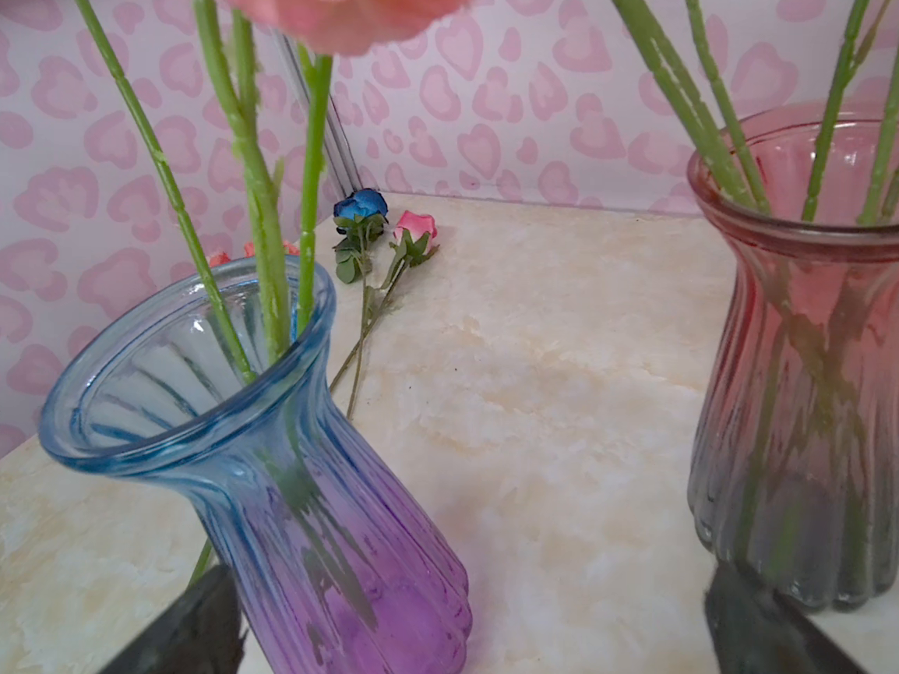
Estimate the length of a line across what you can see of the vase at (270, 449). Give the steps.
Physical size ≈ 22.3 cm
Endpoints: (135, 308), (465, 653)
Size in pixels = √((465 − 135)² + (653 − 308)²) = 477 px
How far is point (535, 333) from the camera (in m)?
0.491
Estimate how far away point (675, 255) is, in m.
0.530
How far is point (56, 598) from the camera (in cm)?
38.8
